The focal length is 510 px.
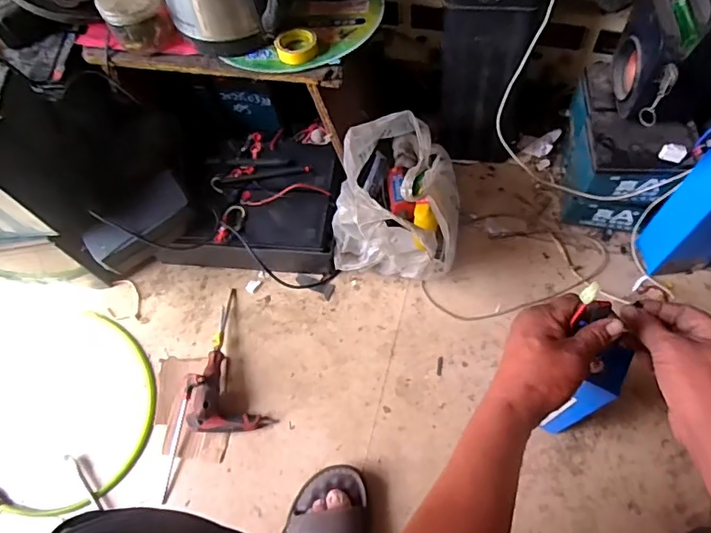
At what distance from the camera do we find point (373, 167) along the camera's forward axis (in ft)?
2.98

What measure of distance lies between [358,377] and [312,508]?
0.647ft

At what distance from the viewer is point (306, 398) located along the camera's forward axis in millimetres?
794

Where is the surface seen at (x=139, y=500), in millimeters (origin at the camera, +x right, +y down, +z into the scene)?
(-310, 337, 751)

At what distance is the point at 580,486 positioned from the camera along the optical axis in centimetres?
70.0

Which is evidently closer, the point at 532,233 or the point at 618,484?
the point at 618,484

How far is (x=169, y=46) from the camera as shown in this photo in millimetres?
756

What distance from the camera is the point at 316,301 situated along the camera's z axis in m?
0.86

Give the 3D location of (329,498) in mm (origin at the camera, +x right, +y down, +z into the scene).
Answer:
(-34, 308, 678)

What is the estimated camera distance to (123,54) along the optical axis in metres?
0.77

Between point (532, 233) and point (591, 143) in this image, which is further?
point (532, 233)

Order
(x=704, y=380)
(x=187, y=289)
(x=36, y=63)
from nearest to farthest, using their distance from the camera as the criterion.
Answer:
(x=704, y=380)
(x=36, y=63)
(x=187, y=289)

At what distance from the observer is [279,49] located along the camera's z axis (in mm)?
712

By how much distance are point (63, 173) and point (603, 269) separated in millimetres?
856

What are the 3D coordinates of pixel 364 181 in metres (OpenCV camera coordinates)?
(0.016, -0.149, 0.902)

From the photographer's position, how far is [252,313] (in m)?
0.87

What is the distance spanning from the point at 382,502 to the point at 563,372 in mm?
402

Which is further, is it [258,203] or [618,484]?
[258,203]

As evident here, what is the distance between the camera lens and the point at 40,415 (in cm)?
106.7

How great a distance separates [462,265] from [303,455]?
15.70 inches

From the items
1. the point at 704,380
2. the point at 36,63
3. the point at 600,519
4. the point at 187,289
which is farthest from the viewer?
the point at 187,289

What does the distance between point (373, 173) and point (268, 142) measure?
0.620 feet

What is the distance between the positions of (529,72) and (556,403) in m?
0.66
